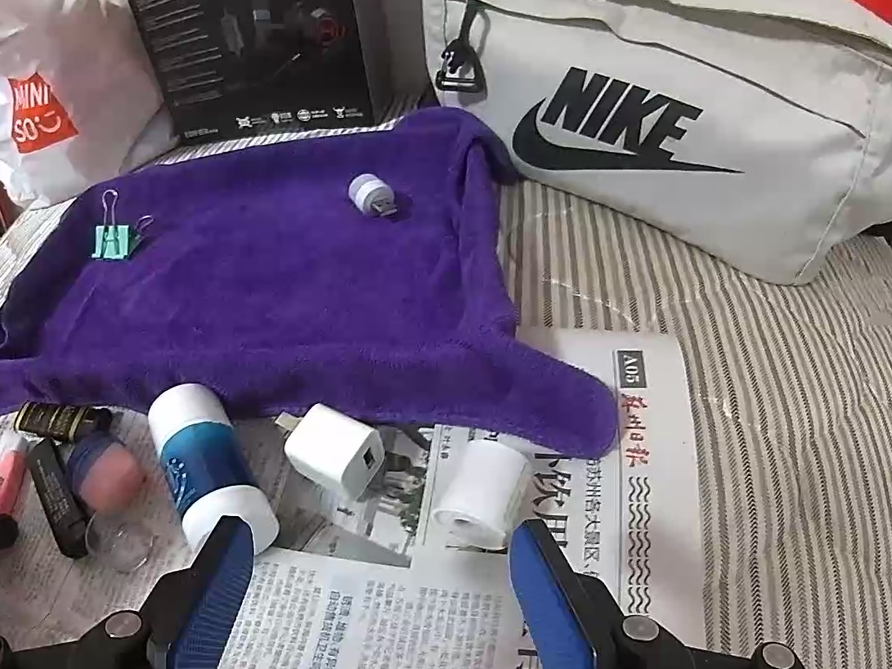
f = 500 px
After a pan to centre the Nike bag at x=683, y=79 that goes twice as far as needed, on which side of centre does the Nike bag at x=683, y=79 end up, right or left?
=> left
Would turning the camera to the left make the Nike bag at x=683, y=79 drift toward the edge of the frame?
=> yes
